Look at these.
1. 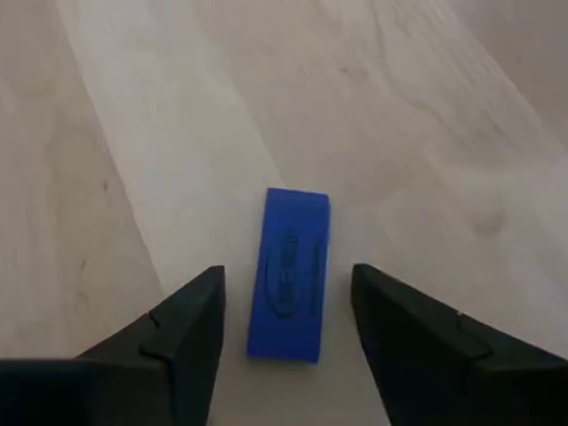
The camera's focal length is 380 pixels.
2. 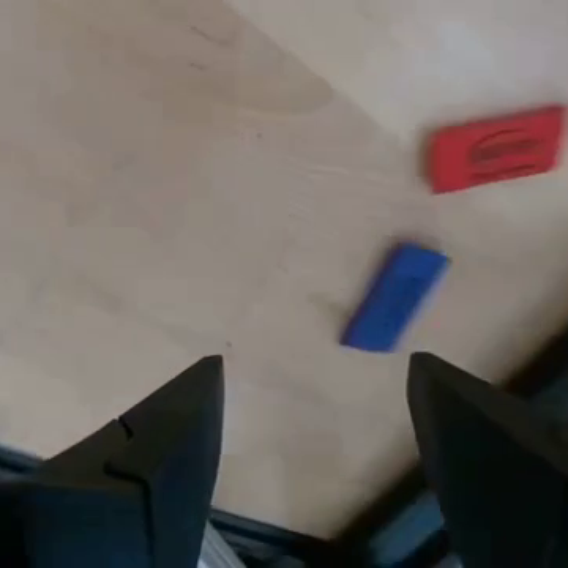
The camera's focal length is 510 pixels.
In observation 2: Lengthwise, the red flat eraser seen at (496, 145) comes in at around 51 mm.
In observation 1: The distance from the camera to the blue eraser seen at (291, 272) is 105 mm.
